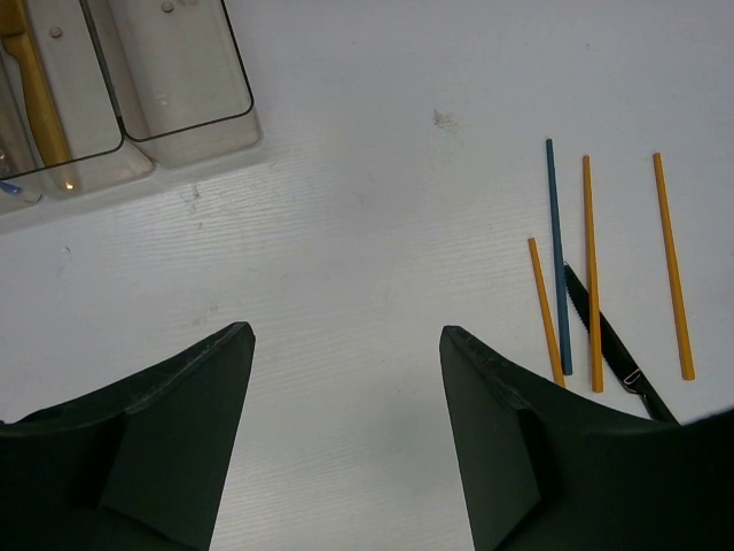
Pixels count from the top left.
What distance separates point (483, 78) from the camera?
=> 349 millimeters
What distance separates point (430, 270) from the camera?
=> 340 millimeters
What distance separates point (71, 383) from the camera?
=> 308 millimeters
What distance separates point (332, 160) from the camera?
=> 333 millimeters
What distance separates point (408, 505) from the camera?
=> 333 millimeters
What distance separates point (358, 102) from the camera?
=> 336 millimeters
